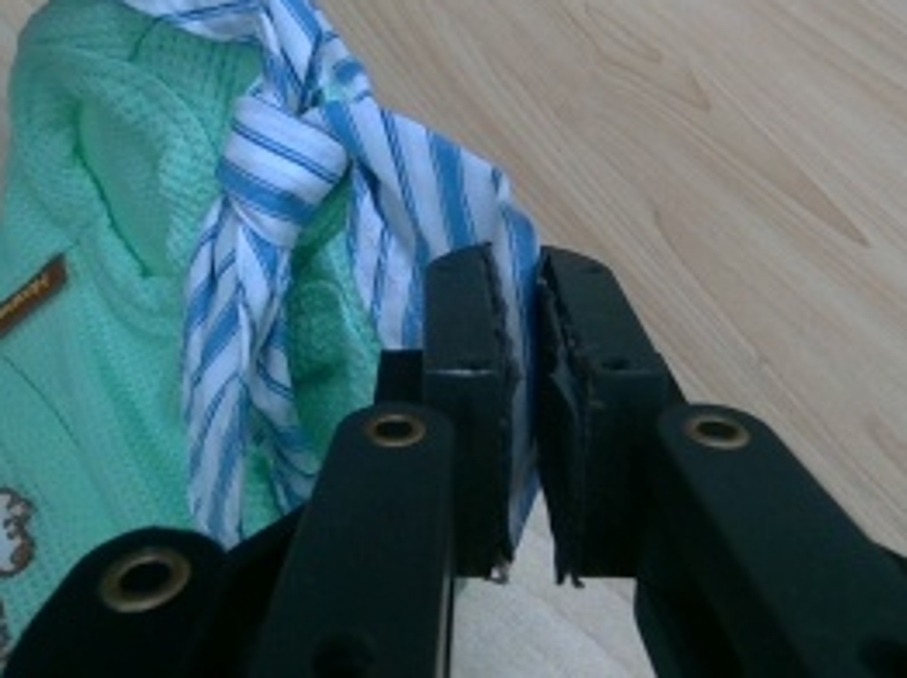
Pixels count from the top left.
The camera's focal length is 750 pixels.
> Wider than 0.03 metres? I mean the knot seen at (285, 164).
no
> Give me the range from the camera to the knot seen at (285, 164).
100 millimetres
